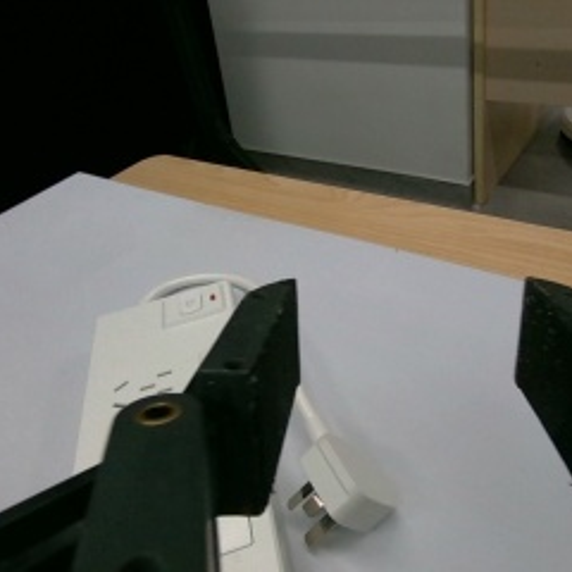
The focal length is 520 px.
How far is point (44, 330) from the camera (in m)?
0.36
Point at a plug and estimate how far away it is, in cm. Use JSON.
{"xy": [344, 496], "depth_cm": 20.1}
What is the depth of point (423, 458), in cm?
24.6
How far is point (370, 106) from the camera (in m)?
1.51
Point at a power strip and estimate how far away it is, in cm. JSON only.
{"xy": [153, 339], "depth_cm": 30.0}
